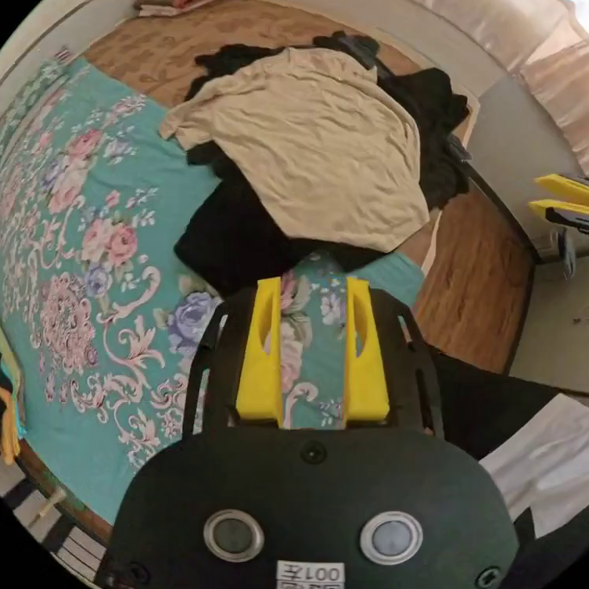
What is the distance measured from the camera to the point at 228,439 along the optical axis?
0.052 m

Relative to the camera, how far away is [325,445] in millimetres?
49

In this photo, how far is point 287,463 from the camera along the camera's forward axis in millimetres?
46

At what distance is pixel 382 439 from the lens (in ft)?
0.157

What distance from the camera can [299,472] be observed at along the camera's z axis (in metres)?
0.044

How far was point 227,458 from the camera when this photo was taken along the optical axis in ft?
0.156
